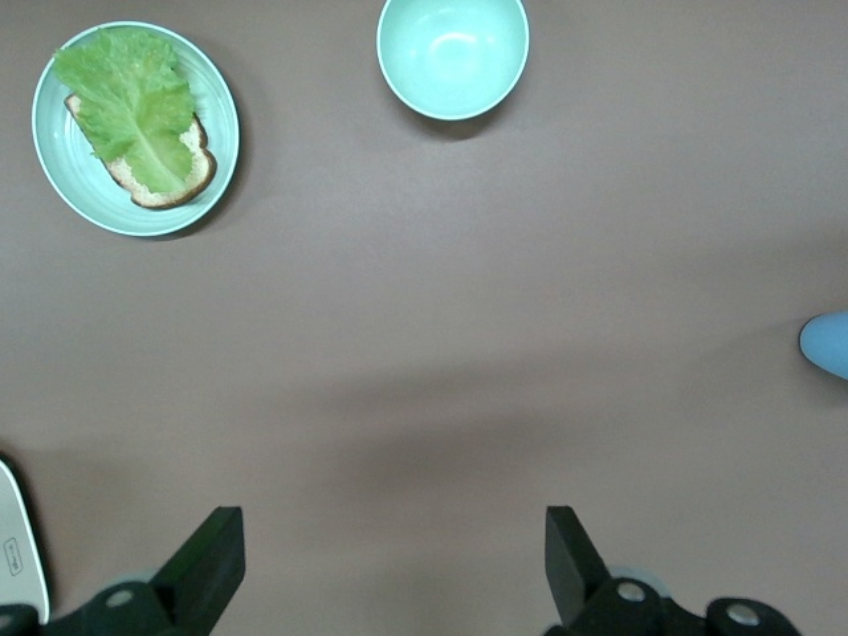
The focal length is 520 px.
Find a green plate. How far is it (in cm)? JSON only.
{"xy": [80, 199], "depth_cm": 50.2}
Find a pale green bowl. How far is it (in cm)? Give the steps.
Position in the image: (451, 54)
Edges: (379, 60), (526, 60)
Apparent span = 526 - 379 = 147 px
Actual span ≈ 13.2 cm
Distance from the camera = focal length * actual span / apparent span = 520 * 13.2 / 147 = 46.7 cm
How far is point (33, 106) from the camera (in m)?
0.487
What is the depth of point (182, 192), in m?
0.497
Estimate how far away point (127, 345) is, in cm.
53.9
